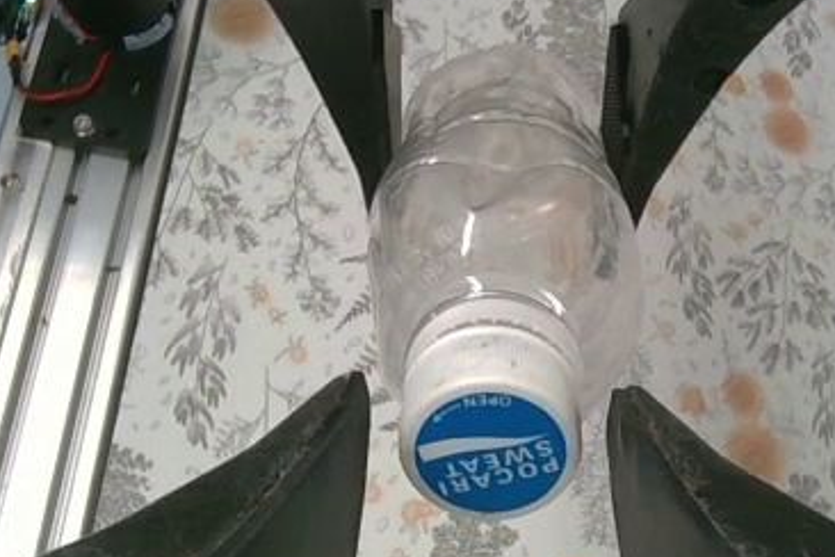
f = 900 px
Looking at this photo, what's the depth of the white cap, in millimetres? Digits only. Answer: 137
